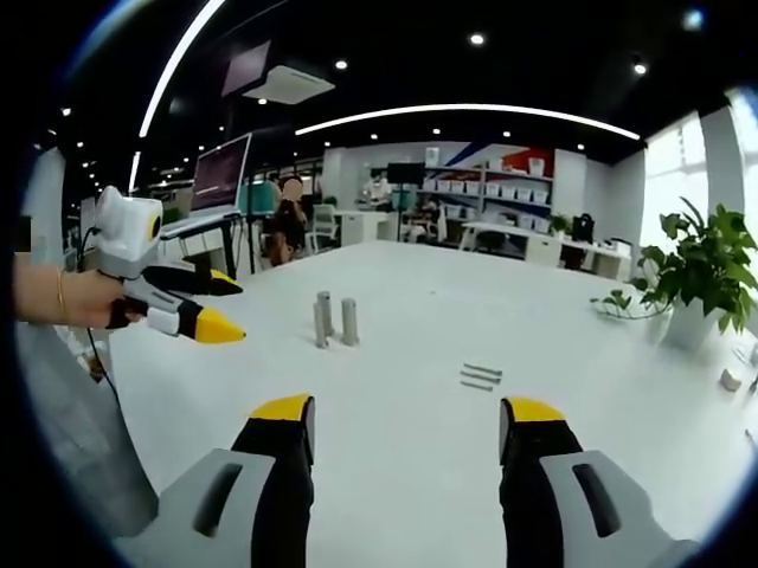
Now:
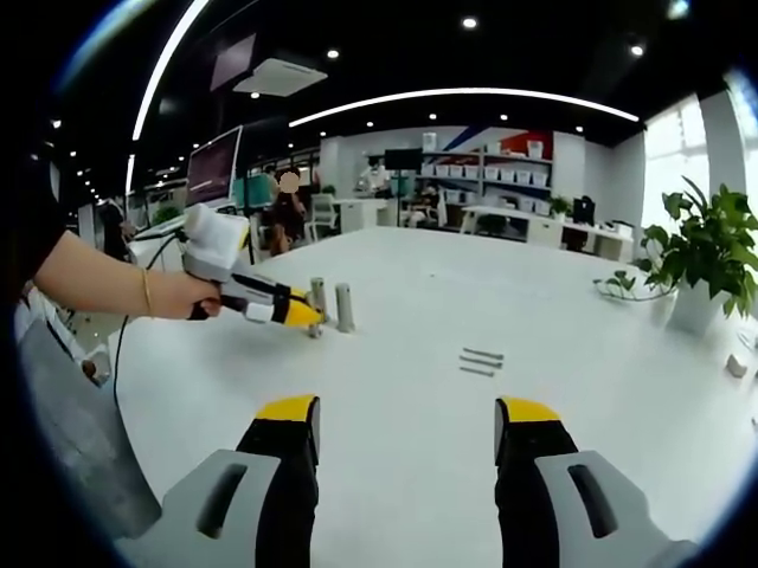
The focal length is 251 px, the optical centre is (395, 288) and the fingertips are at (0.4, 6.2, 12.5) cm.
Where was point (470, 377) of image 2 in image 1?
[470, 391]
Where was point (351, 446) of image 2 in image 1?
[351, 454]
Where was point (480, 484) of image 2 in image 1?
[478, 492]
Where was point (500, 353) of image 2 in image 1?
[499, 369]
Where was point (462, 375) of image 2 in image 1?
[462, 390]
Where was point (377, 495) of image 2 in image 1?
[376, 500]
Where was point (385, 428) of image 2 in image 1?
[386, 438]
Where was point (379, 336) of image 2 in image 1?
[382, 349]
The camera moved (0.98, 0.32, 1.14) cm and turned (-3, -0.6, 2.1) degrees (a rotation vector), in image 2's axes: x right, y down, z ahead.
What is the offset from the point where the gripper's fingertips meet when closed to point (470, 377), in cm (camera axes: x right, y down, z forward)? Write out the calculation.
Match in image 1: (470, 391)
Lens distortion: small
With the camera's turn undone = (470, 391) rotated by (3, 0.6, -2.1) degrees = (475, 373)
Disparity in x = 475 - 470 = 5 px, too small to triangulate
Depth by eye ≈ 25.5 cm
Right of the camera ≈ 8.3 cm
Down from the camera ≈ 9.7 cm
From the fingertips = (right, down, depth) - fingertips = (8.3, 9.7, 25.5) - (0.4, 6.2, 12.5) = (7.9, 3.5, 13.0) cm
If I closed now, would that point be between the fingertips? no
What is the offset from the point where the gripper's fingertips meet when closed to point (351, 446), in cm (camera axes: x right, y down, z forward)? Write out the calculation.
Match in image 1: (351, 454)
Lens distortion: too large to triangulate
Depth by eye ≈ 17.5 cm
Right of the camera ≈ -3.6 cm
Down from the camera ≈ 13.0 cm
From the fingertips = (right, down, depth) - fingertips = (-3.6, 13.0, 17.5) - (0.4, 6.2, 12.5) = (-4.0, 6.8, 5.0) cm
If I closed now, would that point be between the fingertips? no
